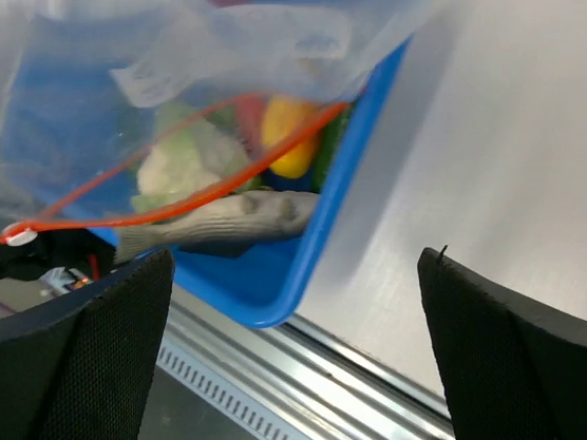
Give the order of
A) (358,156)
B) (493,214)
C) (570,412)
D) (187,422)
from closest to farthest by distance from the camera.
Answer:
(570,412), (358,156), (493,214), (187,422)

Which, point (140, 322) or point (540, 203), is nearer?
point (140, 322)

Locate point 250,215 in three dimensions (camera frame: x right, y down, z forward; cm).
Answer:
(-4.1, -0.7, 39.1)

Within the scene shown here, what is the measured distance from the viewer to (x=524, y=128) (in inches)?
15.08

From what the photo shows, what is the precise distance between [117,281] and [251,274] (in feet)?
1.04

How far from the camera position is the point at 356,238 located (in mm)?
441

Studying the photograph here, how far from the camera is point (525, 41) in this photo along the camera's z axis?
38.4 centimetres

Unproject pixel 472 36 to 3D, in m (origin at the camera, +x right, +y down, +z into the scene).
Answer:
(0.174, -0.179, 0.400)

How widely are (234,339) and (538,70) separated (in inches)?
16.76

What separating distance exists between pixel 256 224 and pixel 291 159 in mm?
77

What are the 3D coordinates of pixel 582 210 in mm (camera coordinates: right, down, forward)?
(258, -9, 366)

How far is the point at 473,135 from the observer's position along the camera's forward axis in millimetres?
397

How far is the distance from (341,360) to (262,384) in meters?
0.10

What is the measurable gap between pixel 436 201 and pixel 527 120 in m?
0.11

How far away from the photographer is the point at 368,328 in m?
0.44

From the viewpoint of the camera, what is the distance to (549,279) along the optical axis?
375 millimetres

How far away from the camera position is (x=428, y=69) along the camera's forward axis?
1.356ft

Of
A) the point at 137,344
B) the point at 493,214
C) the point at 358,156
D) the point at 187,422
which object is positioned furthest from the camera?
the point at 187,422

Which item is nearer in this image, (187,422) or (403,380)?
(403,380)

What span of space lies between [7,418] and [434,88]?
426 millimetres

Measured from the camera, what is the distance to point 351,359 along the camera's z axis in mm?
445

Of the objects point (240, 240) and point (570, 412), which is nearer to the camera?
point (570, 412)

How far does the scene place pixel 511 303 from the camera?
0.299 ft
